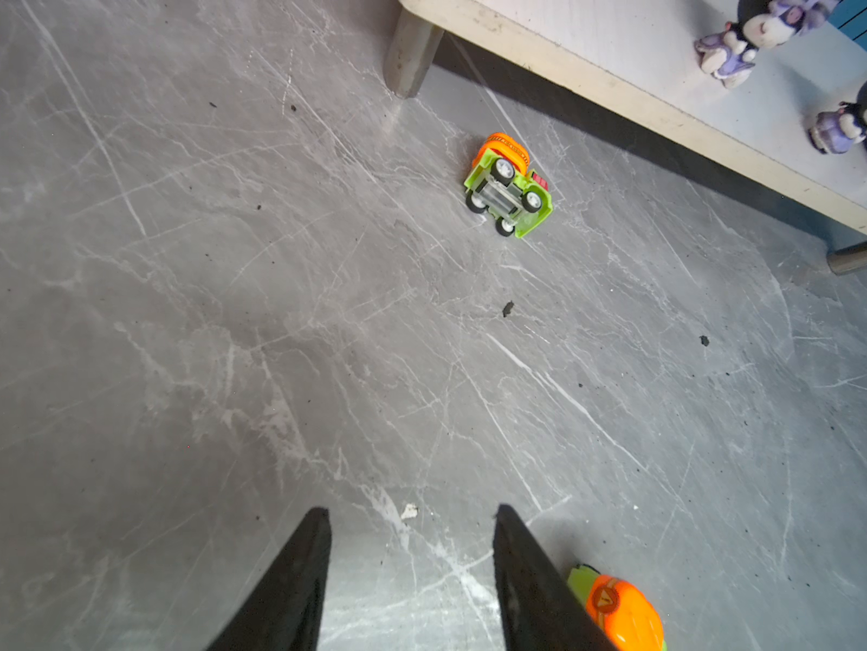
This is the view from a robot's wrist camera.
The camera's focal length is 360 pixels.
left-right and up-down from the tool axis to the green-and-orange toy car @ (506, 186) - 5 centimeters to the right, 6 centimeters up
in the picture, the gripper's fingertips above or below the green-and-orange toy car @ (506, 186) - below
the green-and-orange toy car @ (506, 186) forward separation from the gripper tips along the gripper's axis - 14 centimeters
